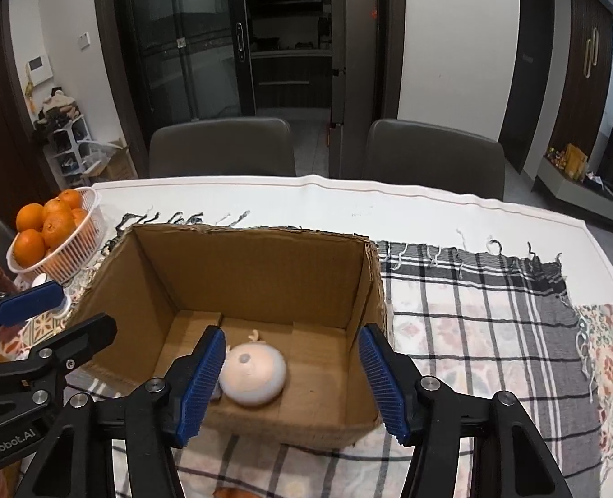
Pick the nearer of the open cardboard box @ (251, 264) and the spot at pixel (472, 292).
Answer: The open cardboard box @ (251, 264)
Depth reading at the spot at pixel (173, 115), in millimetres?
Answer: 1387 mm
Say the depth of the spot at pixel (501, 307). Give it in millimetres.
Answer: 336 mm
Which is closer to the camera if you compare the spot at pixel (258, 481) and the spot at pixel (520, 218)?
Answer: The spot at pixel (258, 481)
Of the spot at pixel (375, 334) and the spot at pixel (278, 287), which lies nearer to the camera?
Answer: The spot at pixel (375, 334)
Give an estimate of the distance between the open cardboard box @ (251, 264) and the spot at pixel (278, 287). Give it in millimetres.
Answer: 39 mm
